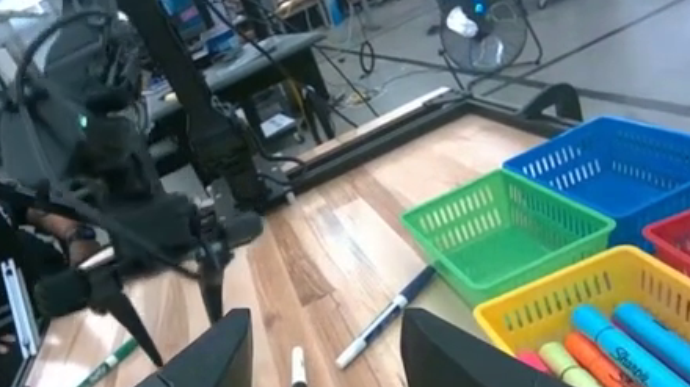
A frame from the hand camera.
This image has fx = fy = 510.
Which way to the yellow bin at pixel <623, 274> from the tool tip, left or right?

right

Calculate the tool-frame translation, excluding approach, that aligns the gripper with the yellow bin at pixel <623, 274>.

right by 21.9 centimetres, down by 8.5 centimetres

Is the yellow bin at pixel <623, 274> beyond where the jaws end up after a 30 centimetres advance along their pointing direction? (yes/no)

no

